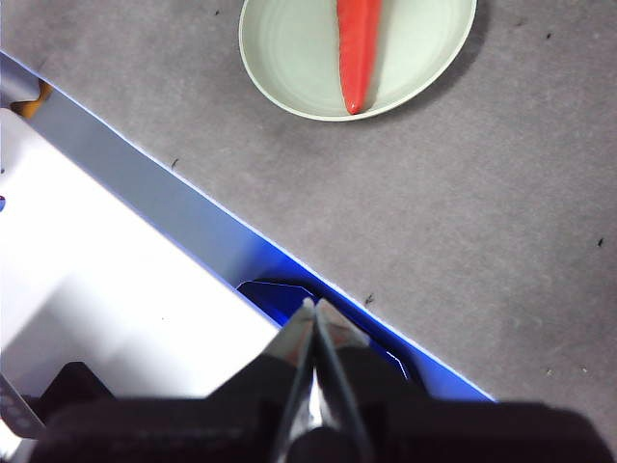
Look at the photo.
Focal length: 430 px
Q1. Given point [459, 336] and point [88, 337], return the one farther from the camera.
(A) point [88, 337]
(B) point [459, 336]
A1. A

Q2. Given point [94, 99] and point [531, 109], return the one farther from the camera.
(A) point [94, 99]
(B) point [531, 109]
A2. A

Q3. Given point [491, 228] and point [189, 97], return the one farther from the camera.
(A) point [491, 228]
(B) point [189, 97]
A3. B

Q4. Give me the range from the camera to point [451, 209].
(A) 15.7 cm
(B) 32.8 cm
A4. B

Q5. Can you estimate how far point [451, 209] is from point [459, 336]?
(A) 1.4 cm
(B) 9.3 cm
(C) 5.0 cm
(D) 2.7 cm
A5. B

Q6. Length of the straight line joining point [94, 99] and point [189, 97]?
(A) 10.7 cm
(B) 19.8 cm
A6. A

